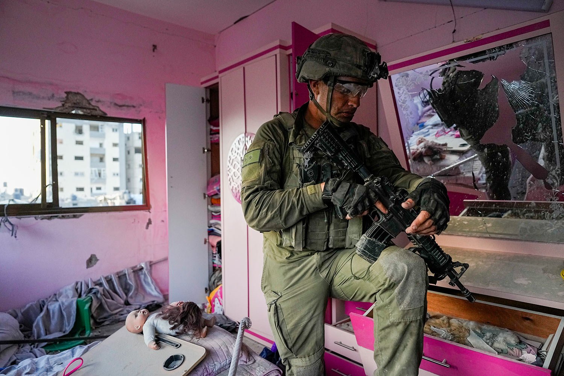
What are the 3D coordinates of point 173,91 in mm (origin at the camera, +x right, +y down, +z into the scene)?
(-1072, -950, 3416)

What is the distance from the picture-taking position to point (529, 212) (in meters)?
1.63

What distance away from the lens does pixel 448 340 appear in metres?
1.41

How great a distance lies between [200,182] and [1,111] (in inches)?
72.0

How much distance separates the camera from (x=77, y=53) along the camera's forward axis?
340cm

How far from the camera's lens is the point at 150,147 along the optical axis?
3871 millimetres

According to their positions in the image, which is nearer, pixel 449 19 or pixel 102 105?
pixel 449 19

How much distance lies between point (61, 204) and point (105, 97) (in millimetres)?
1156

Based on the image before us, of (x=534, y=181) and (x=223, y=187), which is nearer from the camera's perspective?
(x=534, y=181)

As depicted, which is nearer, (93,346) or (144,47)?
(93,346)

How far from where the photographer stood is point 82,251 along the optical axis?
3424 millimetres

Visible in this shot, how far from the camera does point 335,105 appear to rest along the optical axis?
1364 mm

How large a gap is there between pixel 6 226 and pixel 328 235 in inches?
122

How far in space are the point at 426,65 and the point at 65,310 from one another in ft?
11.1

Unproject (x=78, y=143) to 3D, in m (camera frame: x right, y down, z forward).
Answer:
(-2.07, -0.45, 3.52)

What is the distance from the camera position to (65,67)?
10.9 feet

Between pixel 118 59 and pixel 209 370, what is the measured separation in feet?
10.7

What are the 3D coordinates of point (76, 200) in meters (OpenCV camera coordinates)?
(-2.07, 0.12, 3.49)

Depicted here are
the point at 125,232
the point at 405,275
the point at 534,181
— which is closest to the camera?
the point at 405,275

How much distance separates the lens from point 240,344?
1430 millimetres

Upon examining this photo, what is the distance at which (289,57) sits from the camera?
101 inches

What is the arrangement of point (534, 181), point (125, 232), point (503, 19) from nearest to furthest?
point (534, 181), point (503, 19), point (125, 232)

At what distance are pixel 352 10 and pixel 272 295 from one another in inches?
90.9
